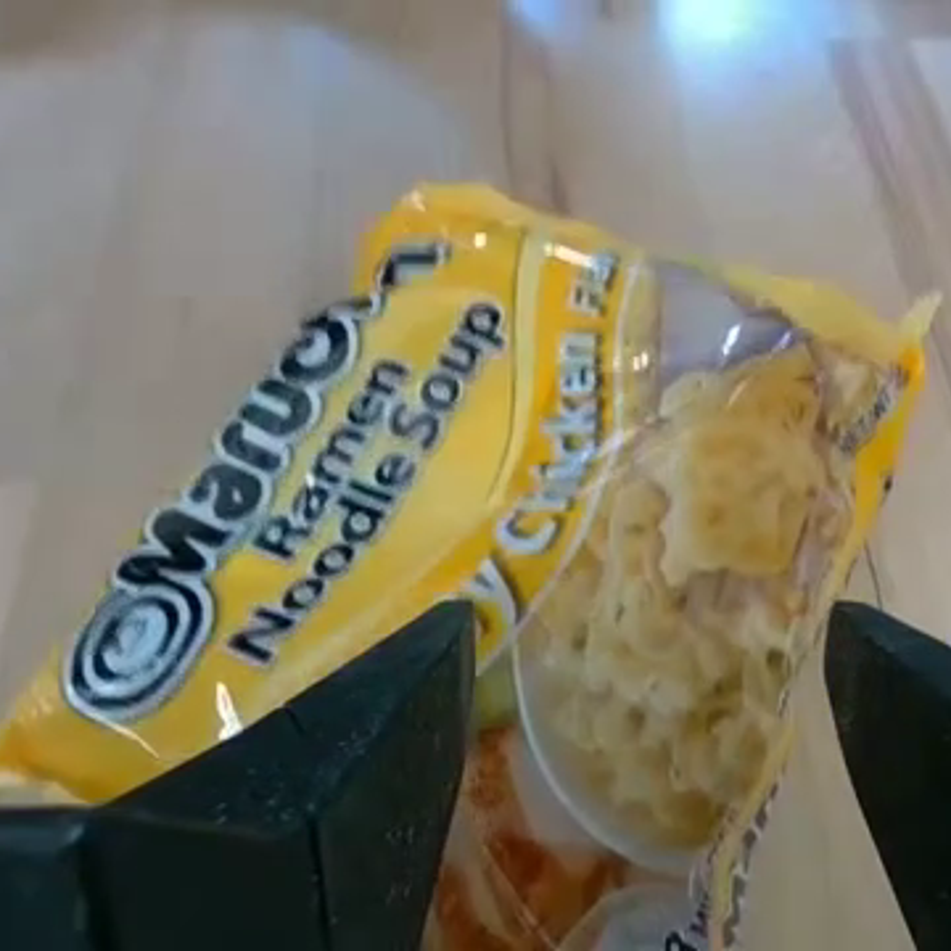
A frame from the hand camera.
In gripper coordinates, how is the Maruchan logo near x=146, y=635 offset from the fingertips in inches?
left by 3 inches / down by 0 inches / forward by 0 inches
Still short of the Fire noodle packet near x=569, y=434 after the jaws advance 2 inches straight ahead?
no
